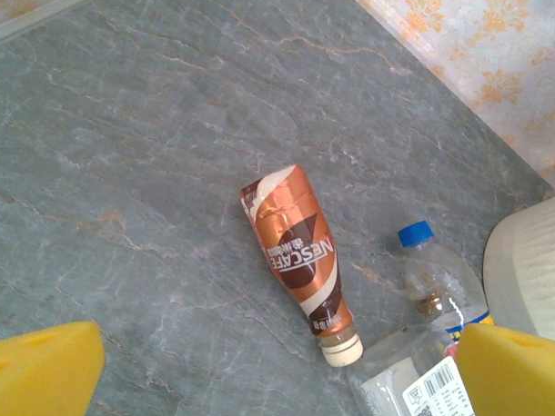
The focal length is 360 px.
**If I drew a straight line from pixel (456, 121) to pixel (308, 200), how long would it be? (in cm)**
Approx. 31.3 centimetres.

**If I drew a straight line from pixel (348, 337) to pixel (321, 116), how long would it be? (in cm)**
Approx. 23.2 centimetres.

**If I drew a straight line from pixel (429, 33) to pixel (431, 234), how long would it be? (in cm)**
Approx. 30.5 centimetres.

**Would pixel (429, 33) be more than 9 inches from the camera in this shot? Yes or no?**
Yes.

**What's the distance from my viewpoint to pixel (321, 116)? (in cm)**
Approx. 39.5 centimetres.

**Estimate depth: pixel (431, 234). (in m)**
Approx. 0.340 metres.

